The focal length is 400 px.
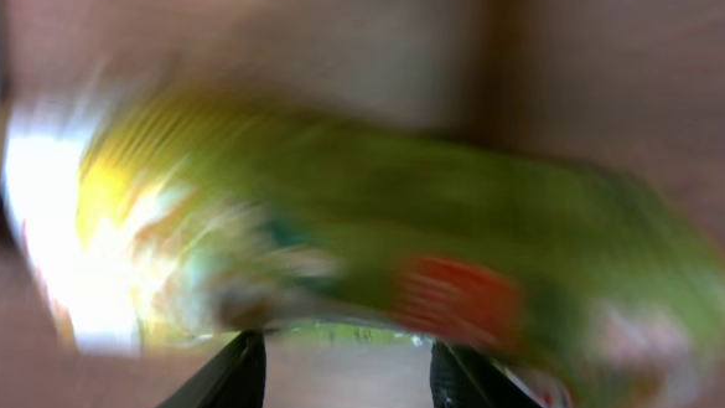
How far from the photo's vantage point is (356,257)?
96mm

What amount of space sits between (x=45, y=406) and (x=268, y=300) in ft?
0.587

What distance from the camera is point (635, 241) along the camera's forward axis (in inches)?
3.61

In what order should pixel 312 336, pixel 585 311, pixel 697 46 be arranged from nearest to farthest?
pixel 697 46 → pixel 585 311 → pixel 312 336

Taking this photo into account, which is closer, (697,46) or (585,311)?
(697,46)

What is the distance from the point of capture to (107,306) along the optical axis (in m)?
0.128

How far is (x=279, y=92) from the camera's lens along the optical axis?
9.5 centimetres

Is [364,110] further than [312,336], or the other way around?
[312,336]

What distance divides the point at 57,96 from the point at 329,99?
80mm

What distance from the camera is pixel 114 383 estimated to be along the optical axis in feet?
0.563

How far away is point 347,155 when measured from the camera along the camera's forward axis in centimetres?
9.5

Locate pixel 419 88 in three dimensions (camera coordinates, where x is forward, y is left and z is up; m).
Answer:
(0.089, -0.012, 0.025)

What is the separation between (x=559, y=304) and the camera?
9.9 centimetres

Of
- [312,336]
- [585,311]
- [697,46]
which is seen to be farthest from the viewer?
[312,336]

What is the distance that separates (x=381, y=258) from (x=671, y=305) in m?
0.069

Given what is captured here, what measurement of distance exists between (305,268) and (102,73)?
0.245 feet

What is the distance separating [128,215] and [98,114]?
29 mm

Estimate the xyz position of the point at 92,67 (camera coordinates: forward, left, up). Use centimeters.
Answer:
(10.3, 7.2, 3.6)

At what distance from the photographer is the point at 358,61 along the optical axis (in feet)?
0.292

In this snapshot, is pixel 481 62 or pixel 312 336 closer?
pixel 481 62

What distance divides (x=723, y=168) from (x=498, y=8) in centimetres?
5.7

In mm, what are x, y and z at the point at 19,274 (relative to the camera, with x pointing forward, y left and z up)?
(151, 134, -28)

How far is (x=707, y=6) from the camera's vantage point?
75 mm
